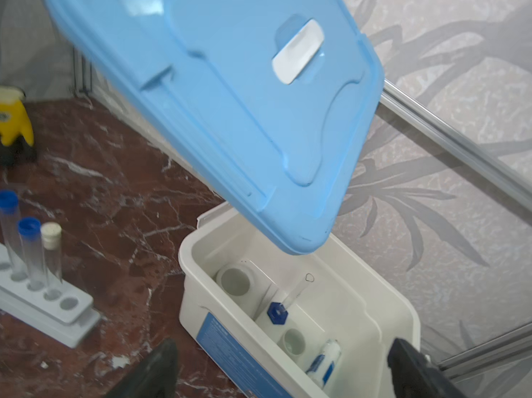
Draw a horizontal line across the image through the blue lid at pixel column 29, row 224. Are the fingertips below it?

Yes.

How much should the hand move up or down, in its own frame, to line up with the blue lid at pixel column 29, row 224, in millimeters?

The gripper should go 30 mm down.

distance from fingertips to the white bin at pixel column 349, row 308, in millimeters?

I estimate 403 mm.

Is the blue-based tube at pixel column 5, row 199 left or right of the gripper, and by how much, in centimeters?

Approximately 26.7 cm left.

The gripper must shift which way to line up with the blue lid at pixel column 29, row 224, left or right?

Hmm, left.

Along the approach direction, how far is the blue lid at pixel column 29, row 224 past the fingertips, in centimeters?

Roughly 14.6 cm ahead of the tips.

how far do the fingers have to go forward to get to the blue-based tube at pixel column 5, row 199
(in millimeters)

Around 158 mm to go.

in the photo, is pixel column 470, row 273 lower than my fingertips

No.

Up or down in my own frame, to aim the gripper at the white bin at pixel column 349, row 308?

Shift down.

